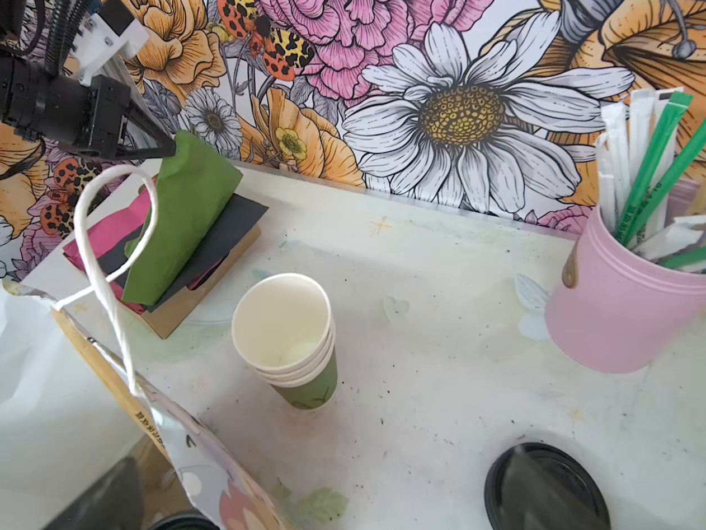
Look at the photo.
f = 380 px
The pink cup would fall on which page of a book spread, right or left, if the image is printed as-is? Right
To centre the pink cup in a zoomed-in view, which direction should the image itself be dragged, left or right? Left
